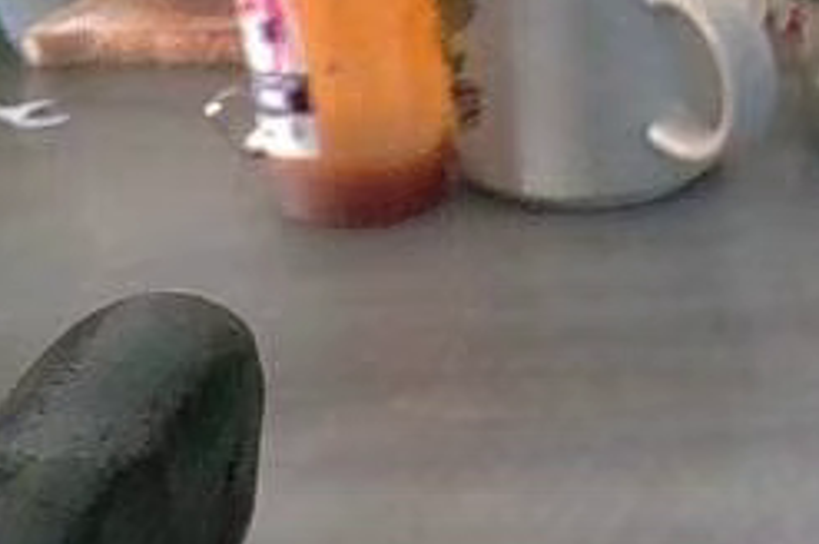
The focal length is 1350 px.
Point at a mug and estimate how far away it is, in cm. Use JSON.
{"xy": [611, 61], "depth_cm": 35.6}
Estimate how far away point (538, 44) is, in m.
0.357
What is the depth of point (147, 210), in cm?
39.7
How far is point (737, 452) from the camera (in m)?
0.277
